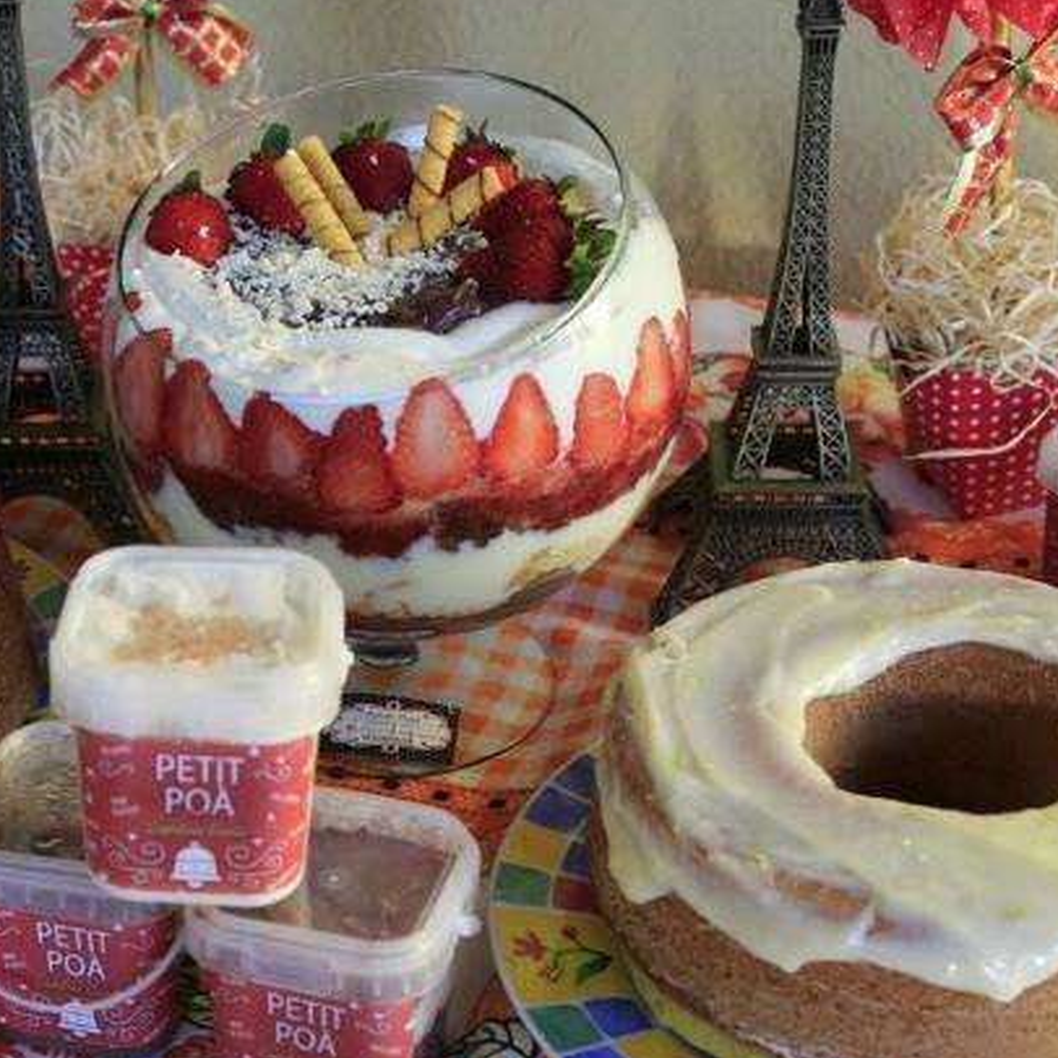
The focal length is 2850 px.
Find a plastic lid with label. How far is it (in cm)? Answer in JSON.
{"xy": [201, 644], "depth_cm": 77.7}
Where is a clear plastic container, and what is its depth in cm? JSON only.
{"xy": [199, 715], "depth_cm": 75.9}
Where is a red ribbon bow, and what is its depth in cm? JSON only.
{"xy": [1043, 89], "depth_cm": 101.9}
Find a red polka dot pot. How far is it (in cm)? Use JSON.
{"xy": [1012, 420], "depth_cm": 110.0}
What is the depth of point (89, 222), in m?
1.207
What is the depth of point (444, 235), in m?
0.966
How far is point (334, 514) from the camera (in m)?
0.912
